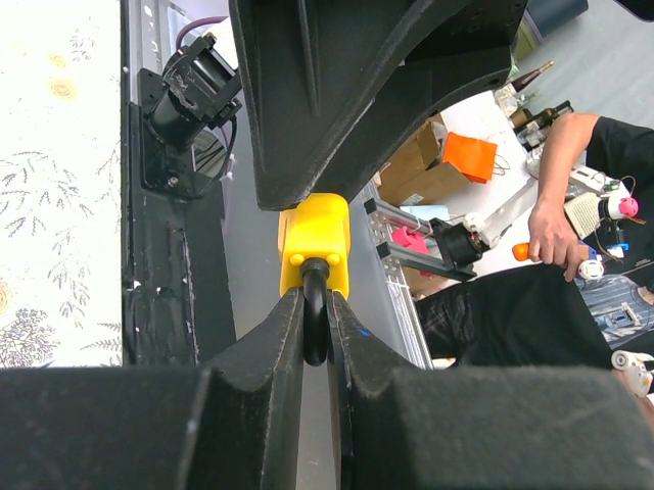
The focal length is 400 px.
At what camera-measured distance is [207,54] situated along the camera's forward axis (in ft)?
1.405

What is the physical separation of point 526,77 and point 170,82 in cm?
250.0

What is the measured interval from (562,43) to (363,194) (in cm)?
217.0

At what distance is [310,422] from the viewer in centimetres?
50.1

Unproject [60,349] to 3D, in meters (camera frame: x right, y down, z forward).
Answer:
(-0.219, 0.086, 0.336)

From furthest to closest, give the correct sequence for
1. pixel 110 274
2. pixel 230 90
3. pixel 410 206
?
pixel 410 206, pixel 230 90, pixel 110 274

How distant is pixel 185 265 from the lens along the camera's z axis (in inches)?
18.33

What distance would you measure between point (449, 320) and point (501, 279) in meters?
0.170

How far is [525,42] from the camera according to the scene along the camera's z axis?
2.325 metres

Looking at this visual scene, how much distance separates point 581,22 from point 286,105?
9.310 feet

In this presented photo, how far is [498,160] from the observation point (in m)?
2.209

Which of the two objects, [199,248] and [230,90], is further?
[199,248]

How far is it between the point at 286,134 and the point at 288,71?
0.068 ft

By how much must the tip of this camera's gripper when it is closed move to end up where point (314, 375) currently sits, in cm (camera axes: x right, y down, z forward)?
(-0.5, 15.4, 39.4)

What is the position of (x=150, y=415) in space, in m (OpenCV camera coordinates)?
(-0.013, 0.013, 0.031)

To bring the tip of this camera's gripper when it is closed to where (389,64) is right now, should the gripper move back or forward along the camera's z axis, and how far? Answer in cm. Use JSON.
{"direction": "back", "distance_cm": 2.3}

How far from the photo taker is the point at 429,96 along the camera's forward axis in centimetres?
18.9

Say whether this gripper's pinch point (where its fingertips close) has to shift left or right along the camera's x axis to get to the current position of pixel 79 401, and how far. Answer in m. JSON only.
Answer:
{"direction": "left", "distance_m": 0.018}

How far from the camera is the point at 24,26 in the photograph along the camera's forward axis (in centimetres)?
44.8

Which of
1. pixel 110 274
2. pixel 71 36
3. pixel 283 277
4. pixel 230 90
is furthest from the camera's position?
pixel 71 36

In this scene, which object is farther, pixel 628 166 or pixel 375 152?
pixel 628 166

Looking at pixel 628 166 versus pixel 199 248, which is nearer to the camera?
pixel 199 248

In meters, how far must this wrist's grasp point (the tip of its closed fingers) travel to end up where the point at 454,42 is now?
0.132

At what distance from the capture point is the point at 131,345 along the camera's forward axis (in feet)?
1.255

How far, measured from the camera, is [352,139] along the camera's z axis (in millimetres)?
196

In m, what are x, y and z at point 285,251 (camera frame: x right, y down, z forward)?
(-0.012, 0.001, 0.139)

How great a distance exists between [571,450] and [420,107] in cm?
18.2
